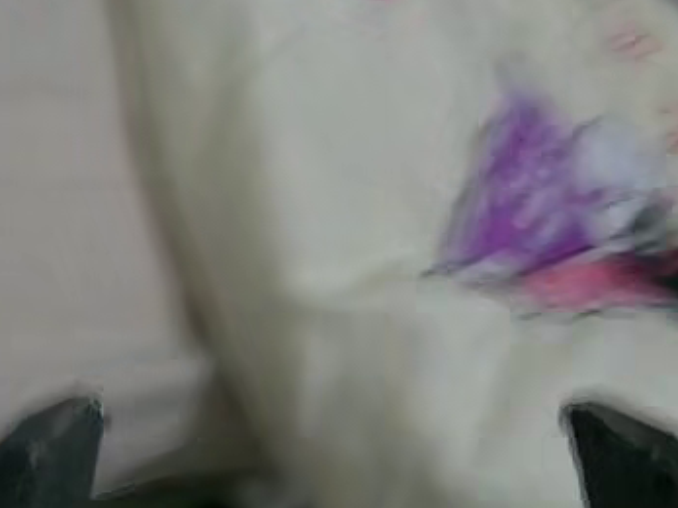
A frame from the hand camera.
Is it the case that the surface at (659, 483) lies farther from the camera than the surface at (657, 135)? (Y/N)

N

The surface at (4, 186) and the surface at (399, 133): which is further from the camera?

The surface at (399, 133)

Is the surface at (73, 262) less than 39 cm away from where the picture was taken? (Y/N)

Y

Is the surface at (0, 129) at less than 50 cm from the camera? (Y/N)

Y

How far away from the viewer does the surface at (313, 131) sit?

About 27.9 cm

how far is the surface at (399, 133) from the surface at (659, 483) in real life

About 22.8 cm

